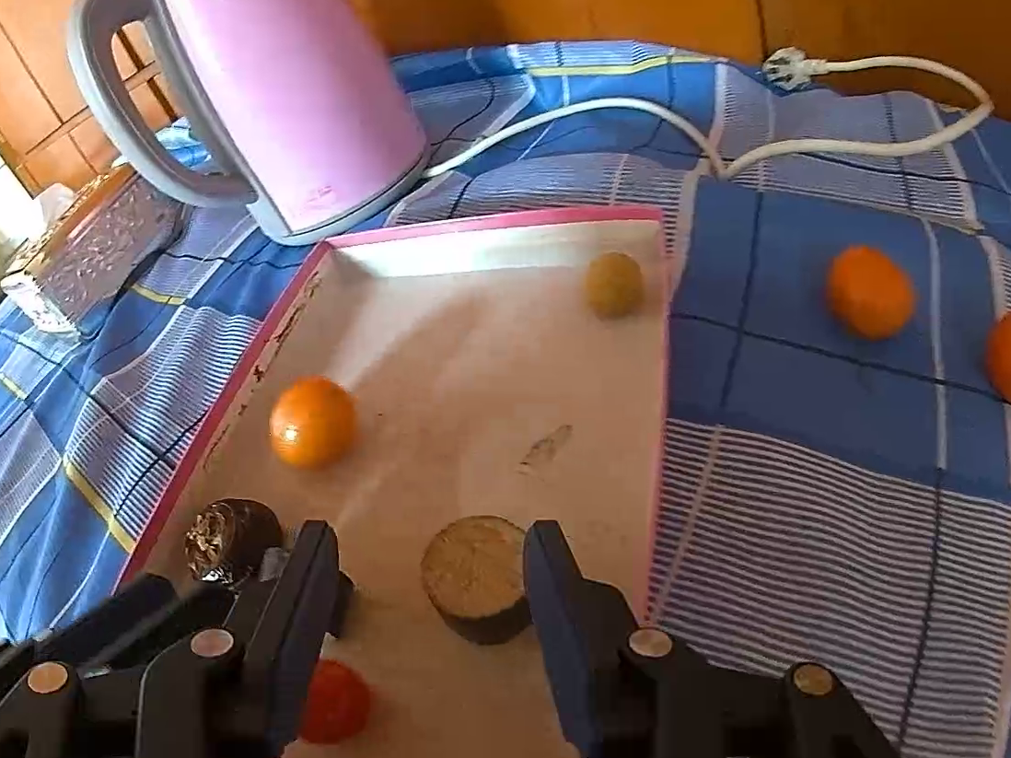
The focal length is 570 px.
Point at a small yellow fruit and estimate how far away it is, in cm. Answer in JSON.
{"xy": [612, 285], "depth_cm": 22.7}
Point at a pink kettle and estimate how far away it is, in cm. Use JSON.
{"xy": [256, 73], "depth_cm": 29.5}
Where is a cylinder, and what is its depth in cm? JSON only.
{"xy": [478, 579], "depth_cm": 15.5}
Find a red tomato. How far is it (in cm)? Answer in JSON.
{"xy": [333, 702], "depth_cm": 15.1}
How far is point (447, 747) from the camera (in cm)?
14.7
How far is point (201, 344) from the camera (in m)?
0.353
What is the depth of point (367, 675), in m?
0.172
